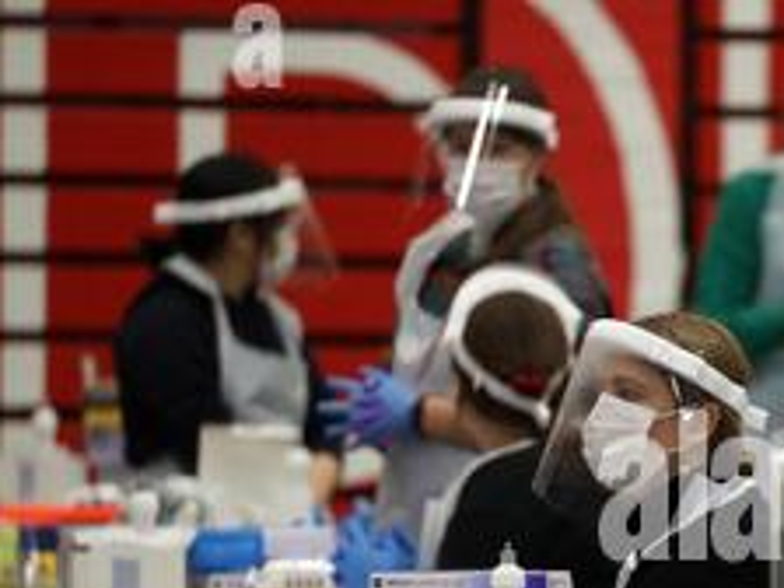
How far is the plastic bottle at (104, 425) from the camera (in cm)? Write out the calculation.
Endpoints: (94, 355), (107, 481)
Actual size ≈ 35.6 cm
Size in the image = √((107 - 94)² + (481 - 355)²) = 127 px
Focal length ≈ 7380 px
Distance from the camera = focal length × actual size / size in the image = 7380 × 35.6 / 127 = 2068.7 cm
